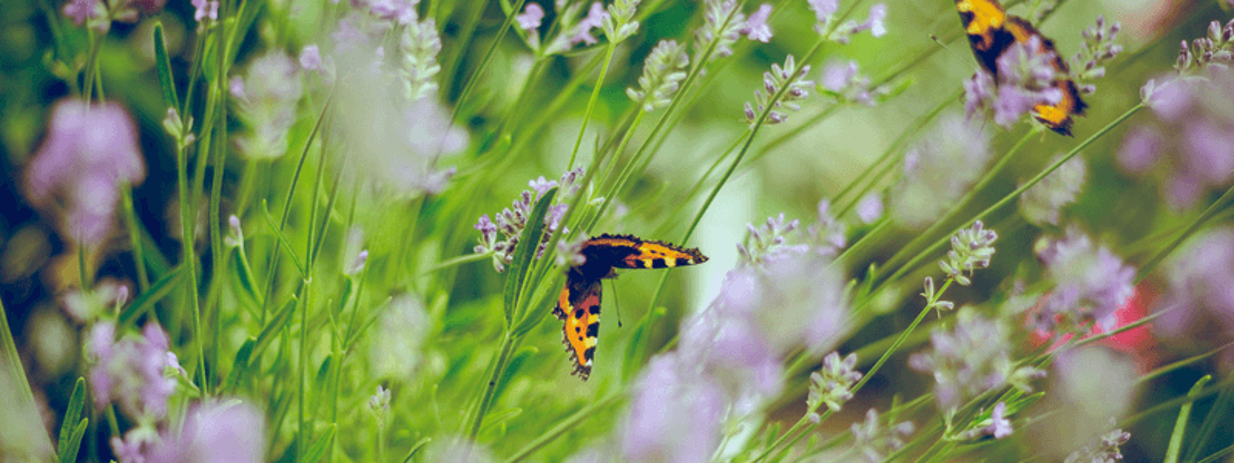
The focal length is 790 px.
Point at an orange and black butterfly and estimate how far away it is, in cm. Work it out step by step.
Pixel: (590, 286)
Endpoints: (563, 343), (650, 241)
Span in the image = √((650 - 563)² + (343 - 241)²) = 134 px
Actual span ≈ 3.1 cm
Distance from the camera = focal length · actual span / span in the image = 790 · 3.1 / 134 = 18.3 cm
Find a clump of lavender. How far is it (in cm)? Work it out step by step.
Pixel: (85, 167)
Endpoints: (73, 241), (96, 105)
Span in the image = √((96 - 73)² + (241 - 105)²) = 138 px
Actual span ≈ 3.0 cm
Distance from the camera = focal length · actual span / span in the image = 790 · 3.0 / 138 = 17.2 cm
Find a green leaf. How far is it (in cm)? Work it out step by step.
Pixel: (526, 253)
Endpoints: (506, 324), (549, 189)
Span in the image = √((549 - 506)² + (324 - 189)²) = 142 px
Actual span ≈ 2.9 cm
Distance from the camera = focal length · actual span / span in the image = 790 · 2.9 / 142 = 16.1 cm
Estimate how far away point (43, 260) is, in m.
0.240
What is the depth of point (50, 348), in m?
0.216
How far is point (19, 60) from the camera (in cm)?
25.2
